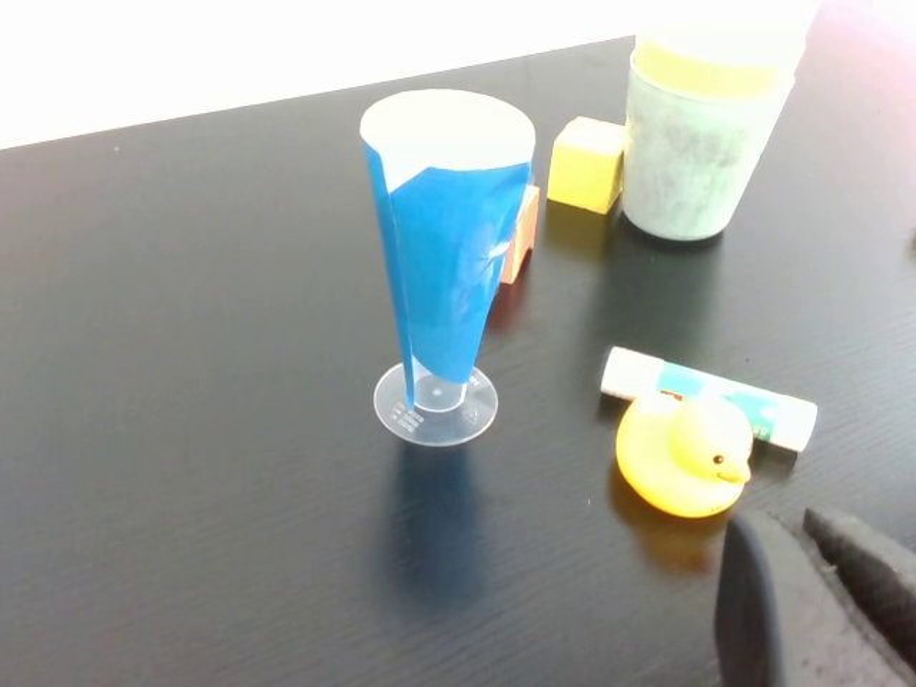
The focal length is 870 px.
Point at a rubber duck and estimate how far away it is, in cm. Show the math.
Position in the image: (681, 450)
Endpoints: (617, 452), (748, 459)
Apparent size = √((748 − 617)² + (459 − 452)²) = 131 px
Actual size ≈ 5.0 cm
Distance from the camera = focal length × actual size / apparent size = 870 × 5.0 / 131 = 33.2 cm
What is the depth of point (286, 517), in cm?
32.2
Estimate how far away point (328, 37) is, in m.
0.617
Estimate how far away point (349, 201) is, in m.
0.506
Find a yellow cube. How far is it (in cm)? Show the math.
Position in the image: (587, 163)
Endpoints: (581, 208), (593, 119)
Apparent size = √((593 − 581)² + (208 − 119)²) = 90 px
Actual size ≈ 5.0 cm
Distance from the camera = focal length × actual size / apparent size = 870 × 5.0 / 90 = 48.3 cm
